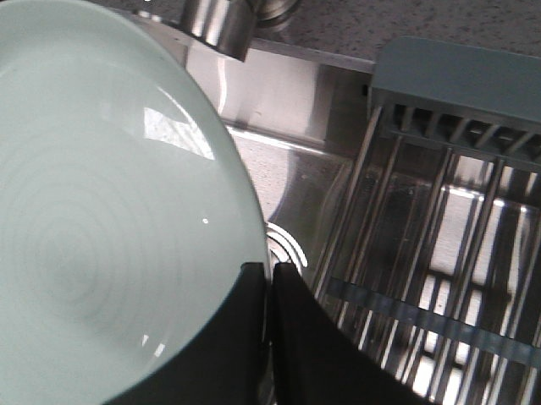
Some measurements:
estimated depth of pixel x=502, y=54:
9 inches
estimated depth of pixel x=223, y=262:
5 inches
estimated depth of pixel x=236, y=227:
5 inches
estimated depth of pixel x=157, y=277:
6 inches
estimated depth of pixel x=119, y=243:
6 inches
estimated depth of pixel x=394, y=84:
9 inches
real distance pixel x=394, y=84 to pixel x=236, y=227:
6 inches
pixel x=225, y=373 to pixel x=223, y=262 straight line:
3 inches
